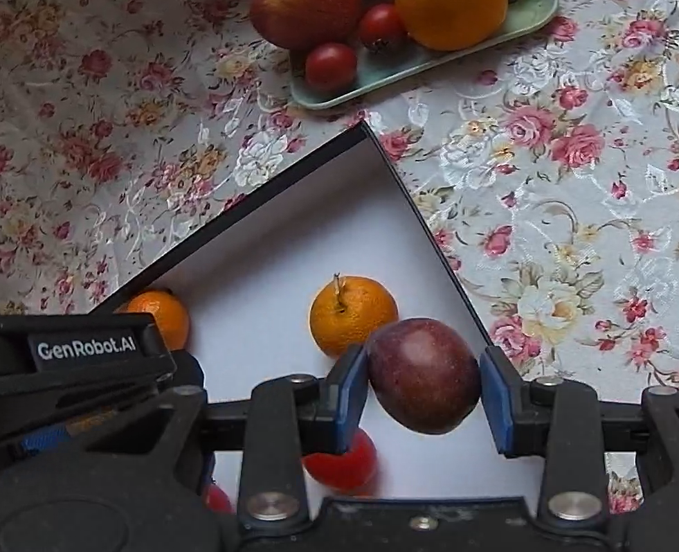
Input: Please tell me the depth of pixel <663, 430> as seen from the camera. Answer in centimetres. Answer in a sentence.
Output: Pixel <663, 430> appears at a camera distance of 6.8 centimetres.
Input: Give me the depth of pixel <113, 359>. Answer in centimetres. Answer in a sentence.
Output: Relative to the camera, pixel <113, 359> sits at a depth of 12.4 centimetres.
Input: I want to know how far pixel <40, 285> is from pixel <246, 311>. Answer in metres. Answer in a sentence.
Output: Taking depth into account, pixel <40, 285> and pixel <246, 311> are 0.244 metres apart.
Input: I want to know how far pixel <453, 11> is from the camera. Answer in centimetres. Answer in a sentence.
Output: Measured from the camera, pixel <453, 11> is 25.3 centimetres away.
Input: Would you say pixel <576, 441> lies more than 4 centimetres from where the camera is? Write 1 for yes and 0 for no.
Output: 1
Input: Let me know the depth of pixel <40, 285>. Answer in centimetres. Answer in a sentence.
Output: The estimated depth of pixel <40, 285> from the camera is 41.1 centimetres.
